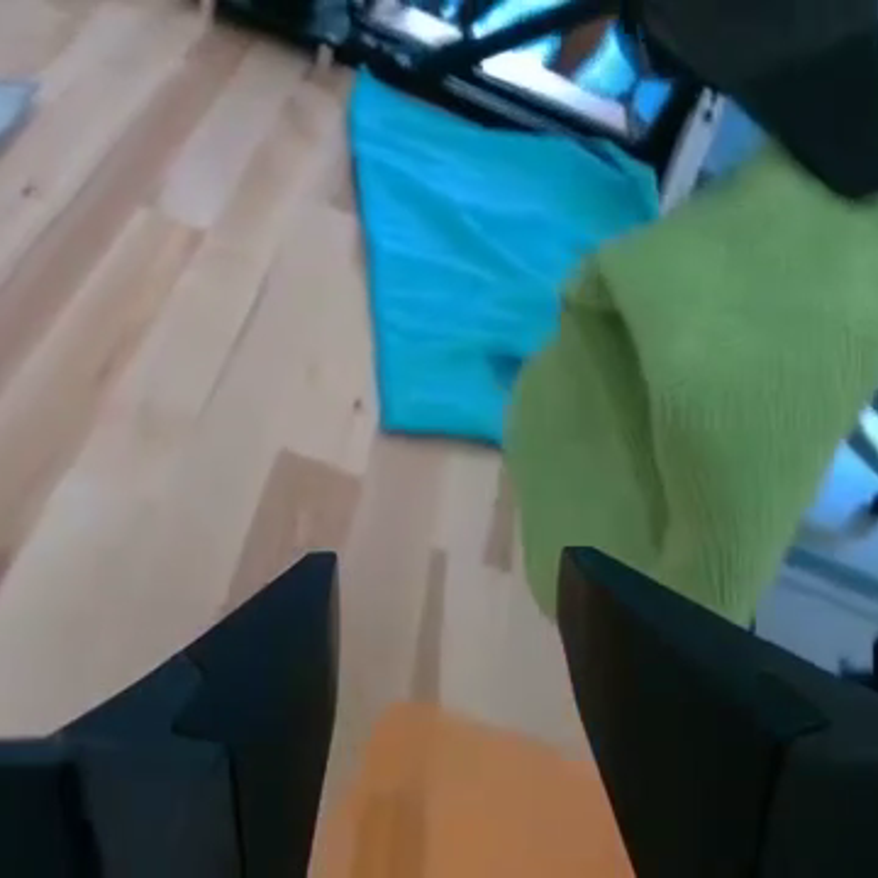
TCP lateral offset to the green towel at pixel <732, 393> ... right: 70 mm
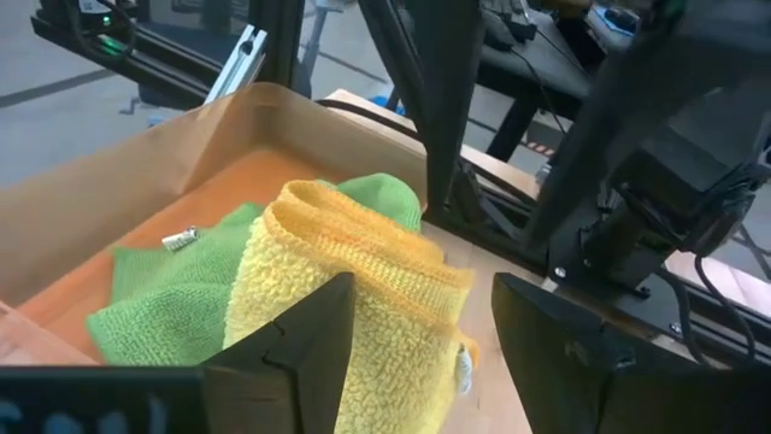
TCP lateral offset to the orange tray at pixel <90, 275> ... left: 197 mm
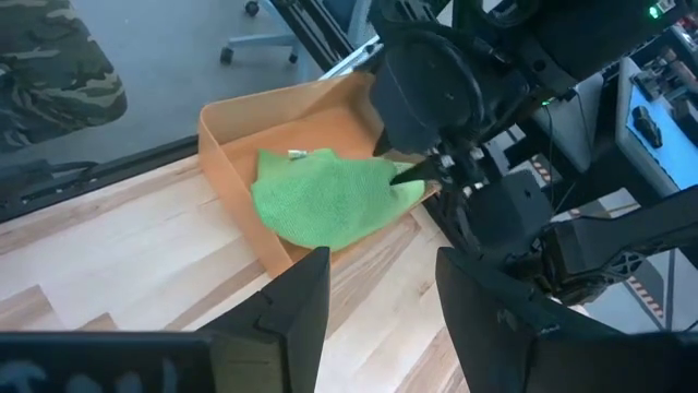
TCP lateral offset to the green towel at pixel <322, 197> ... left: 34 mm
